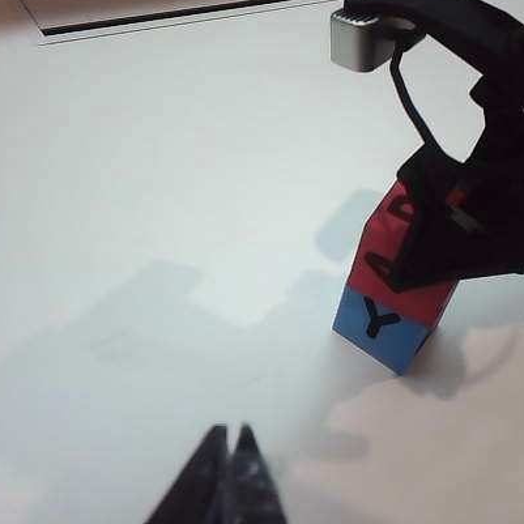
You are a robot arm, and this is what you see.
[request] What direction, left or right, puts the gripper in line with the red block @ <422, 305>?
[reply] right
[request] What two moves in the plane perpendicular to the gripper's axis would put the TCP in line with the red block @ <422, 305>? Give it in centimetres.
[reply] 7.7 cm to the right; 11.3 cm down
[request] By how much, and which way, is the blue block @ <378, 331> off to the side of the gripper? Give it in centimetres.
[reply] 5.8 cm to the right
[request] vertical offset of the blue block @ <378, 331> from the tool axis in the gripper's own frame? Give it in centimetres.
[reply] 14.6 cm down
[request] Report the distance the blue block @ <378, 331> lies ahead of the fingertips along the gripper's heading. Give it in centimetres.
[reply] 20.1 cm
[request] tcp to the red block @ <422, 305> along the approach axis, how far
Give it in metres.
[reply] 0.183 m
